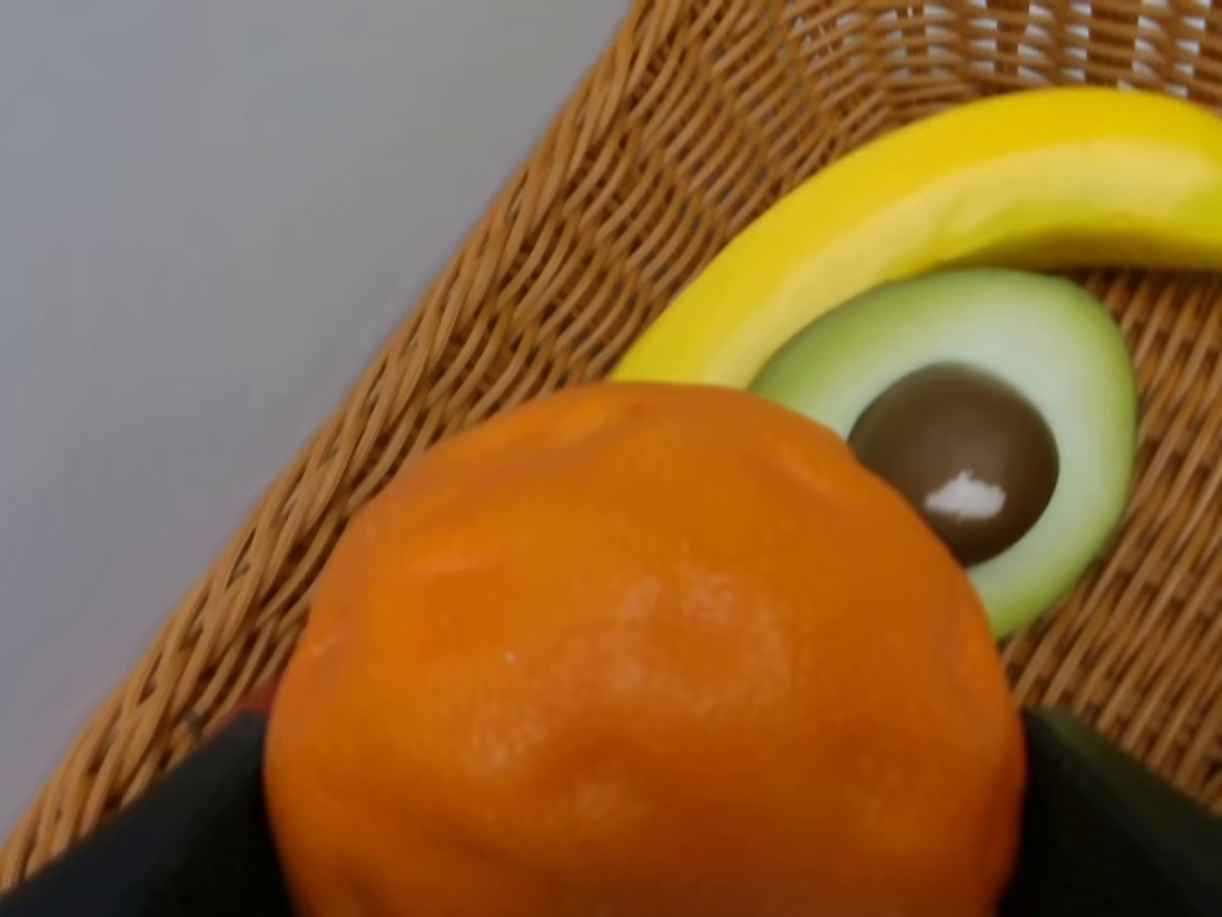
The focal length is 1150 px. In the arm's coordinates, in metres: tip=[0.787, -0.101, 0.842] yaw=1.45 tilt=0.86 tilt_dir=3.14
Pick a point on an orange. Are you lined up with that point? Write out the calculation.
Orange: pixel (745, 736)
Where the gripper would land if lowered straight down: (700, 838)
Gap right in the picture ≈ 0.010 m
Gap up in the picture ≈ -0.007 m (measured parallel to the ground, though from here the point appears above the landing spot)
Picture right, in the arm's axes = (cos(yaw), sin(yaw)) = (cos(1.45), sin(1.45)) = (0.121, 0.993)
Picture up, in the arm's axes = (-sin(yaw), cos(yaw)) = (-0.993, 0.121)
Move = gap right × picture right + gap up × picture up = 0.010 × (0.121, 0.993) + (-0.007) × (-0.993, 0.121) = (0.008, 0.009) m
New position = tip + move = (0.787, -0.101) + (0.008, 0.009) = (0.795, -0.092) m
Length of the move = √(0.008² + 0.009²) = 0.012 m
Lined up (within 0.02 m)? 0.012 < 0.02, so yes
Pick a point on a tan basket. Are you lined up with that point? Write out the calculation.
Tan basket: pixel (715, 104)
Where the gripper would land if lowered straight down: (700, 838)
Gap right in the picture ≈ 0.008 m
Gap up in the picture ≈ 0.162 m
Picture right, in the arm's axes = (cos(yaw), sin(yaw)) = (cos(1.45), sin(1.45)) = (0.121, 0.993)
Picture up, in the arm's axes = (-sin(yaw), cos(yaw)) = (-0.993, 0.121)
Move = gap right × picture right + gap up × picture up = 0.008 × (0.121, 0.993) + 0.162 × (-0.993, 0.121) = (-0.160, 0.028) m
New position = tip + move = (0.787, -0.101) + (-0.160, 0.028) = (0.627, -0.073) m
Length of the move = √((-0.160)² + 0.028²) = 0.162 m
Lined up (within 0.02 m)? 0.162 ≥ 0.02, so no
